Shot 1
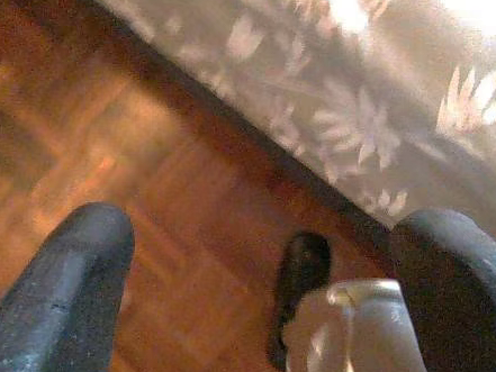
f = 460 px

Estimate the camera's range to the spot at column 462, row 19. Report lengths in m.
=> Approx. 0.277 m.
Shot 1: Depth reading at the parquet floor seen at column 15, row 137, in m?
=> Approx. 0.638 m.
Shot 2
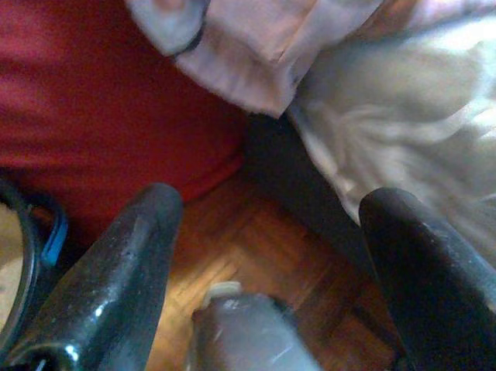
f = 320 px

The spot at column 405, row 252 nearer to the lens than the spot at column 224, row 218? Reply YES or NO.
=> YES.
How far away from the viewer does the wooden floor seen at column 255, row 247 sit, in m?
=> Approx. 0.608 m.
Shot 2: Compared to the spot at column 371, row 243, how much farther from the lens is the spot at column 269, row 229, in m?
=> Approx. 0.528 m.
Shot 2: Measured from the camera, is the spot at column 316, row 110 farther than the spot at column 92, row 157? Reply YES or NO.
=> NO.
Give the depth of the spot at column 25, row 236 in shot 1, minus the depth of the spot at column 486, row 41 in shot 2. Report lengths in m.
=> 0.367 m.
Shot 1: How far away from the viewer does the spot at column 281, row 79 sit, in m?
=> Approx. 0.407 m.
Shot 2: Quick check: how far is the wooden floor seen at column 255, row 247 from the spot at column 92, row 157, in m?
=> Approx. 0.341 m.
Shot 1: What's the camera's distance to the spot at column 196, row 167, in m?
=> Approx. 0.657 m.
